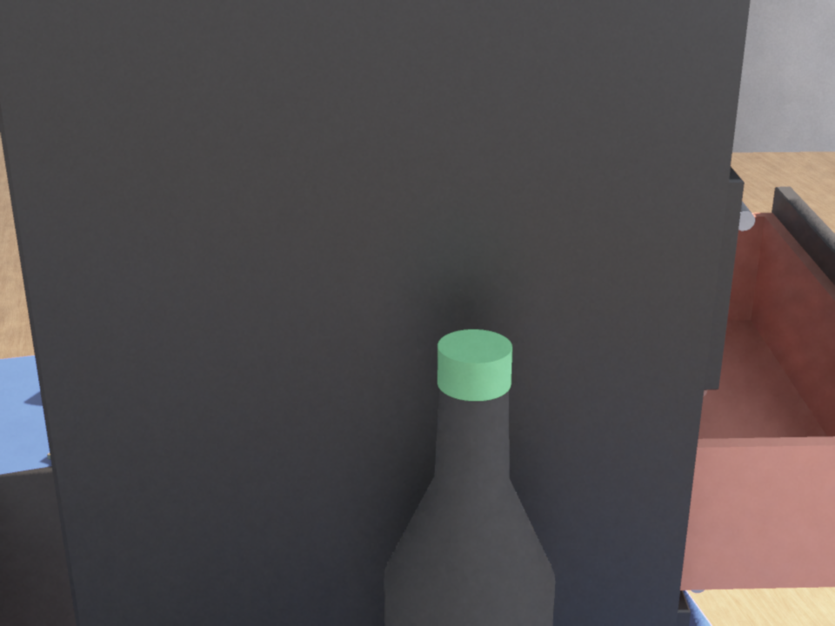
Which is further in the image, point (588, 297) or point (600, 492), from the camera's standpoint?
point (600, 492)

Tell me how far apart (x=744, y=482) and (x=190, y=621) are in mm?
282

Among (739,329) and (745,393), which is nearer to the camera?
(745,393)

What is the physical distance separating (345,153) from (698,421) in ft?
0.675

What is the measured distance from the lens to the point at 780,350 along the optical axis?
32.68 inches

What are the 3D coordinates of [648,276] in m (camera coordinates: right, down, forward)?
(0.100, -0.016, 0.518)

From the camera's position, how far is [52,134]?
483mm

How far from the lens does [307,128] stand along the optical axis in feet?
1.591

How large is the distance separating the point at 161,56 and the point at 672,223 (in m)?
0.222

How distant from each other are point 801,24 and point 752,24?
20mm

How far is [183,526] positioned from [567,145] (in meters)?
0.254

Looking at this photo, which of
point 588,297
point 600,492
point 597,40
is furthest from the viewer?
point 600,492

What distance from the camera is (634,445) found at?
555mm

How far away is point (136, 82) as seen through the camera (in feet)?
1.557

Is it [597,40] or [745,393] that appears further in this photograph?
[745,393]

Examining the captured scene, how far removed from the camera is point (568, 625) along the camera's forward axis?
600 millimetres

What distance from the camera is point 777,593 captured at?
2.200 m

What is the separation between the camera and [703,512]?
1.946 ft

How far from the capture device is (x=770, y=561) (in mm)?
607

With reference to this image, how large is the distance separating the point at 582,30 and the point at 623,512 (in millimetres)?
232

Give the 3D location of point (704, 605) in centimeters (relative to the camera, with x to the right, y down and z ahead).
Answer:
(52.1, 53.2, 216.8)

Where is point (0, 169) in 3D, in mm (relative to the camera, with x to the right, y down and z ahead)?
(-1537, -527, 4394)

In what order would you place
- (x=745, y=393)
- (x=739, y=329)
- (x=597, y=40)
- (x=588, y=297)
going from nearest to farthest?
(x=597, y=40)
(x=588, y=297)
(x=745, y=393)
(x=739, y=329)
